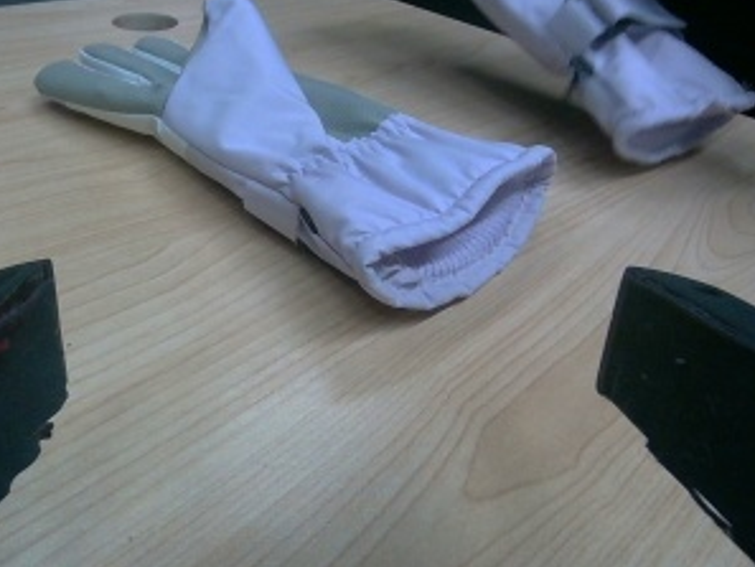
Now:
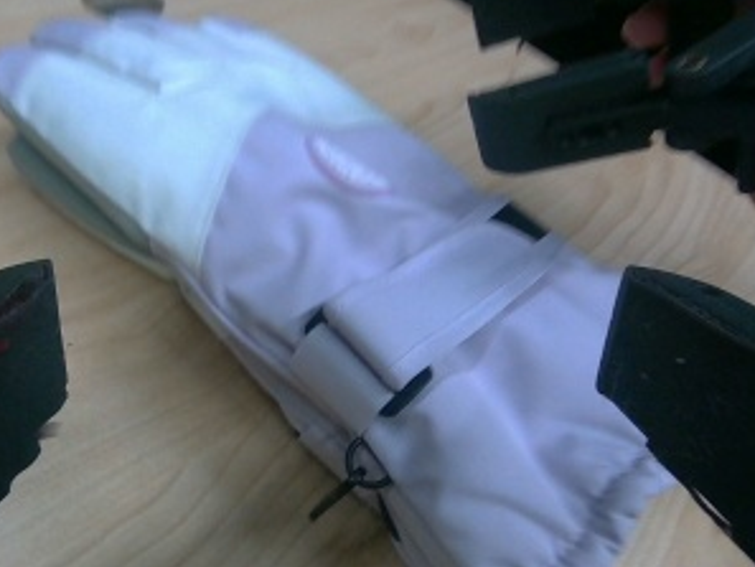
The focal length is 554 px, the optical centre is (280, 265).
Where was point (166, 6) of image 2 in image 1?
[178, 24]
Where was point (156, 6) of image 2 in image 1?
[171, 26]
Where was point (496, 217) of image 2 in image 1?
moved
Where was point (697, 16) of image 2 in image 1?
out of view
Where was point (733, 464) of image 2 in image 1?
on the gripper
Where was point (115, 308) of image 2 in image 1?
[121, 169]
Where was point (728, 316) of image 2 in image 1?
on the gripper
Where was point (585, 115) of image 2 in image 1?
moved
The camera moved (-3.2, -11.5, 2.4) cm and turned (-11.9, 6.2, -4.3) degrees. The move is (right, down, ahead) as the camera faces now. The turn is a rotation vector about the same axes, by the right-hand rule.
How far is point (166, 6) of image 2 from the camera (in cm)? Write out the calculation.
Match in image 1: (178, 24)
Lens distortion: small
Corrected for the turn = (178, 24) rotated by (11.9, -6.2, 4.3) degrees = (123, -149)
Disparity in y = -149 − 6 = -155 px
Pixels from centre = -149 − 265 = -414 px
Depth = (focal length × move down − pixels from centre × move ahead) / disparity = (554 × (-11.5) − (-414) × 2.4) / (-155) = (-6371 − (-993.6)) / (-155) = -5377.4 / (-155) = 34.7 cm
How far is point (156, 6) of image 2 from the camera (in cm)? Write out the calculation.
Match in image 1: (171, 26)
Lens distortion: small
Corrected for the turn = (171, 26) rotated by (11.9, -6.2, 4.3) degrees = (115, -148)
Disparity in y = -148 − 6 = -154 px
Pixels from centre = -148 − 265 = -413 px
Depth = (focal length × move down − pixels from centre × move ahead) / disparity = (554 × (-11.5) − (-413) × 2.4) / (-154) = (-6371 − (-991.2)) / (-154) = -5379.8 / (-154) = 34.9 cm
